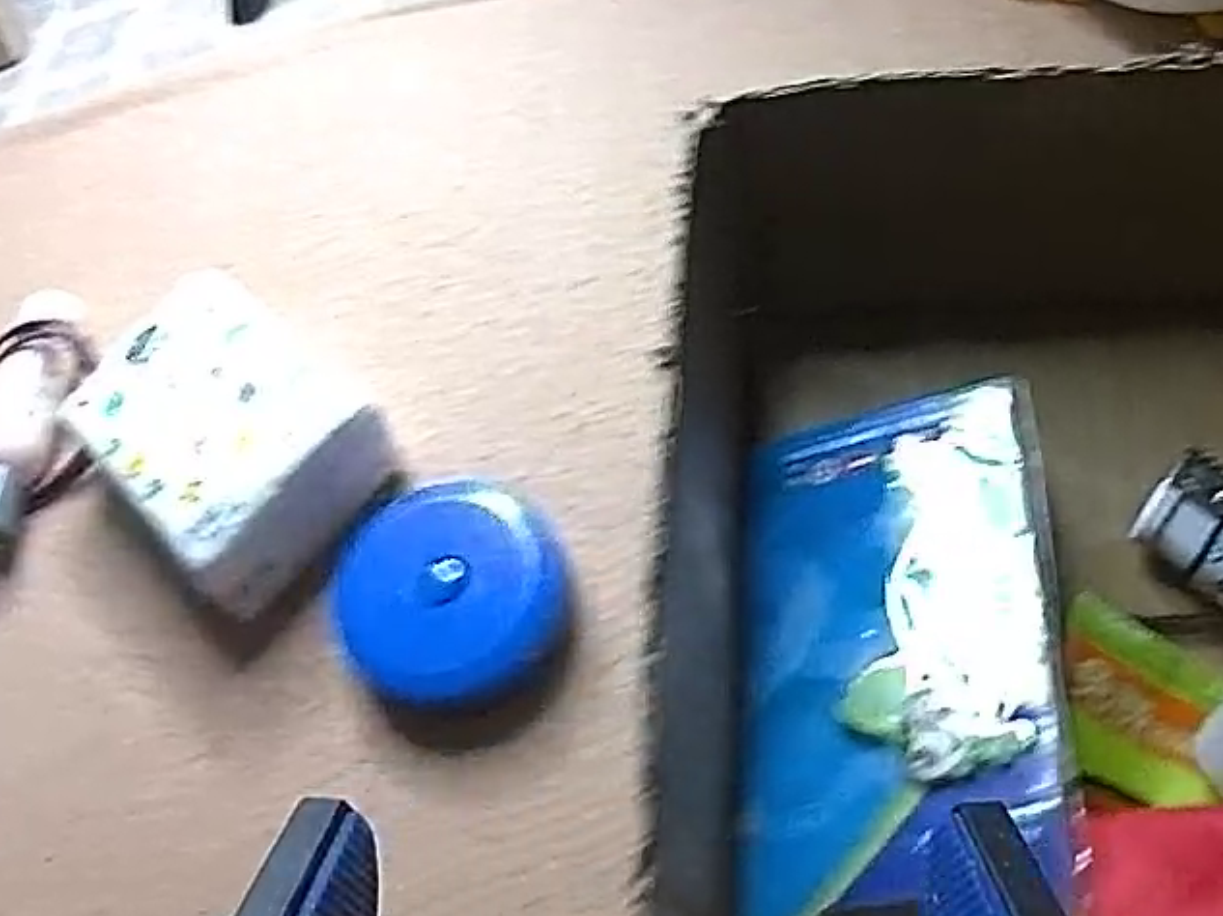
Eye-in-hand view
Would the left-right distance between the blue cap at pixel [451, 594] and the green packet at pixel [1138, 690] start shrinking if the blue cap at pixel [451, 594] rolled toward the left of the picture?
no
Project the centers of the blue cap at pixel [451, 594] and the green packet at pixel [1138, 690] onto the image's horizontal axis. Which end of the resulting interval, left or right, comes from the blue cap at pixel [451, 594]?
left
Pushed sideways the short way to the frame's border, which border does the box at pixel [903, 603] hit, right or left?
right
